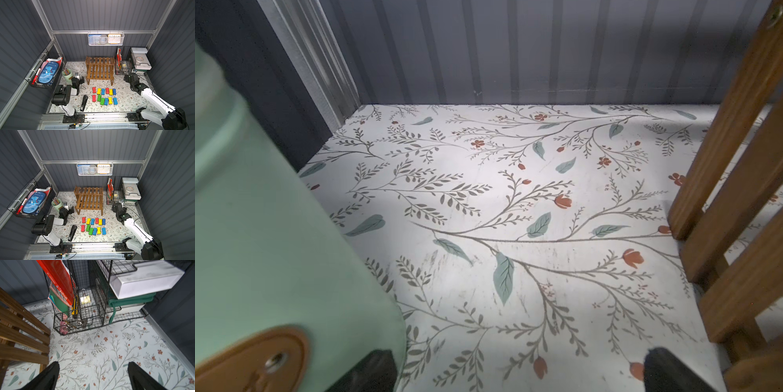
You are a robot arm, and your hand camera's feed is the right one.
Lateral offset, tool tip to the green pencil cup located at (x=241, y=221)? Answer: 7.1 cm to the left
